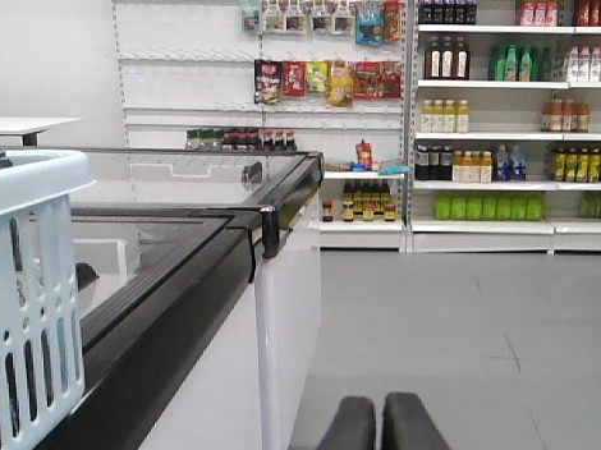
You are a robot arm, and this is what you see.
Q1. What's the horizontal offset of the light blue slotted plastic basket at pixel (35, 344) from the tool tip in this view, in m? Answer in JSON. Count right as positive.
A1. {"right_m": -0.177}

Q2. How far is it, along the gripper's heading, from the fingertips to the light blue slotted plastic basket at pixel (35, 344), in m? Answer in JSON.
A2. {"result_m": 0.197}

